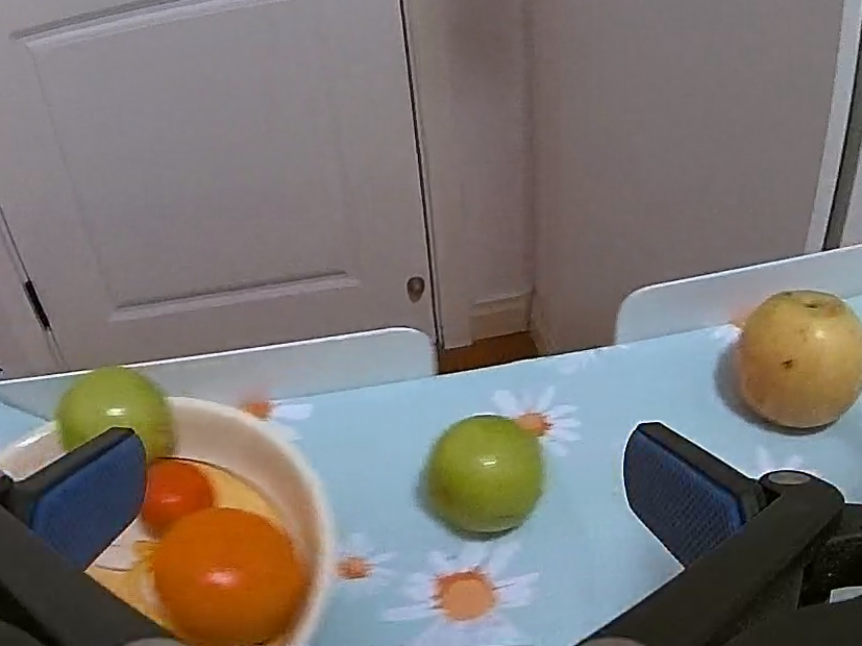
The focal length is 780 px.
Question: To push the green apple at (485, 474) away from the small orange at (229, 577), which side of the green apple does my hand go on, left or right, from the camera's view?
Answer: left

Question: To tow the small orange at (229, 577) toward the nearer side edge of the picture, do you pull it left?
Answer: yes

Question: Viewed upside down, would the green apple look higher in the photo than the small orange at (229, 577)?
Answer: no

